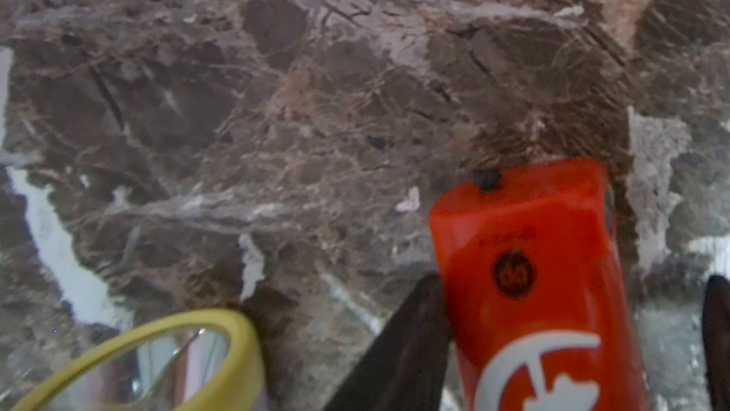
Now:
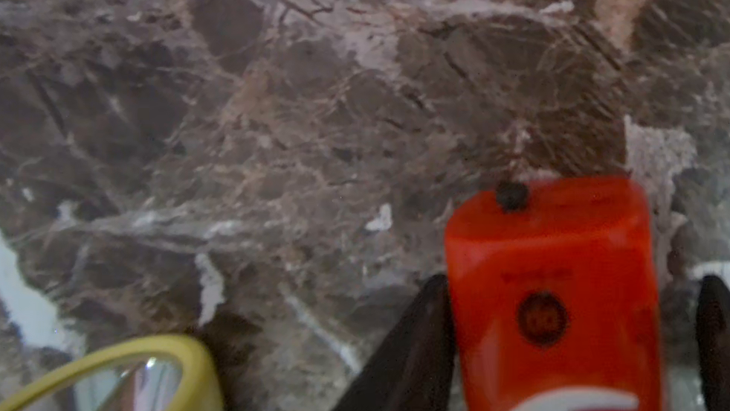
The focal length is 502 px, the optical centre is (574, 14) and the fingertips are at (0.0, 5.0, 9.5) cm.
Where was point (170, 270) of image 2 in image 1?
[215, 250]
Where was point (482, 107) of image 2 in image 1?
[502, 99]
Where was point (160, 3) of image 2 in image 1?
[214, 7]
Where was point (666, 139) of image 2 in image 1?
[664, 127]
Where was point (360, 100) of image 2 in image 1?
[393, 94]
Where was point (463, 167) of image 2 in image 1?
[484, 153]
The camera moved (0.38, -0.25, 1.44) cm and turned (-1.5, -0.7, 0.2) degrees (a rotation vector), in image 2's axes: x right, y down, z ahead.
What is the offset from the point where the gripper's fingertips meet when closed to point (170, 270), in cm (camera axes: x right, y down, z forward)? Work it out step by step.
Same point in image 1: (215, 250)
Lens distortion: small
Without the rotation = (215, 250) rotated by (1.5, 0.7, -0.2) degrees = (229, 233)
Disparity in x = 229 - 170 = 59 px
Pixels from centre = 229 - 574 = -345 px
Depth = (focal length * move right - pixels from centre * move ahead) / disparity = (502 * 0.38 - (-345) * 1.44) / 59 = (190.76 - (-496.8)) / 59 = 687.56 / 59 = 11.7 cm
Right of the camera ~ -9.4 cm
Down from the camera ~ 5.6 cm
Offset = (right, down, depth) - fingertips = (-9.4, 5.6, 11.7) - (0.0, 5.0, 9.5) = (-9.4, 0.6, 2.2) cm
If I closed now, would that point be between the fingertips? no
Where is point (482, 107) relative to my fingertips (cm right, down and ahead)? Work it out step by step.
Same point in image 1: (502, 99)
Lens distortion: small
Without the rotation = (502, 99) rotated by (1.5, 0.7, -0.2) degrees = (509, 86)
Disparity in x = 509 - 482 = 27 px
Pixels from centre = 509 - 574 = -65 px
Depth = (focal length * move right - pixels from centre * move ahead) / disparity = (502 * 0.38 - (-65) * 1.44) / 27 = (190.76 - (-93.6)) / 27 = 284.36 / 27 = 10.5 cm
Right of the camera ~ -2.0 cm
Down from the camera ~ 1.8 cm
Offset = (right, down, depth) - fingertips = (-2.0, 1.8, 10.5) - (0.0, 5.0, 9.5) = (-2.0, -3.2, 1.0) cm
If I closed now, would that point be between the fingertips? no
